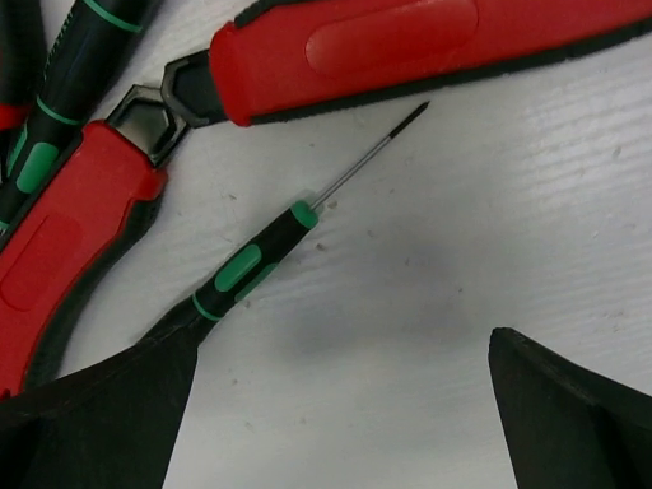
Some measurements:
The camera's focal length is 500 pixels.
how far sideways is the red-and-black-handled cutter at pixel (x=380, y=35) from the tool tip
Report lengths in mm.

right 11 millimetres

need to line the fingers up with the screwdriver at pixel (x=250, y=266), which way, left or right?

left

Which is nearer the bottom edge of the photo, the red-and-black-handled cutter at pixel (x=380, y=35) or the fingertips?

the fingertips

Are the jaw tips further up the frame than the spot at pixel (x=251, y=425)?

yes

